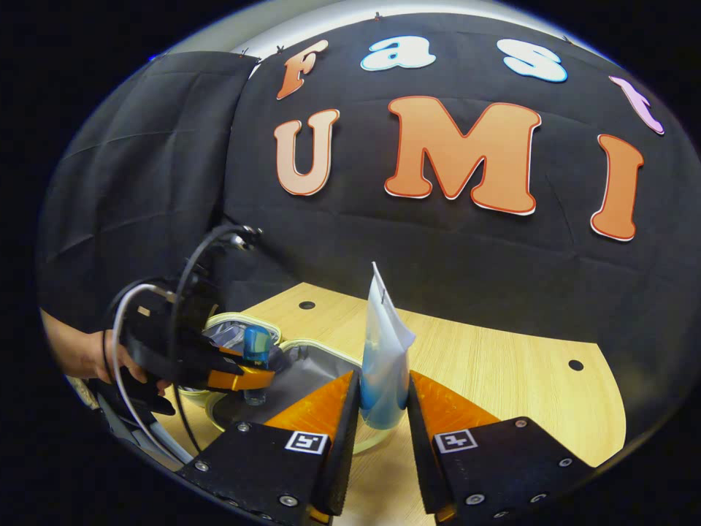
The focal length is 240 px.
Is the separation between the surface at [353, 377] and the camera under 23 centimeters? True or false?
true
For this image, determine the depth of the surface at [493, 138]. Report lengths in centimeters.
36.8 centimeters
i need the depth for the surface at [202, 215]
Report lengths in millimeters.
824 millimeters
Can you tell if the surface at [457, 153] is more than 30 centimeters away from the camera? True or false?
true
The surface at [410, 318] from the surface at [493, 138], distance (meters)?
0.592 meters
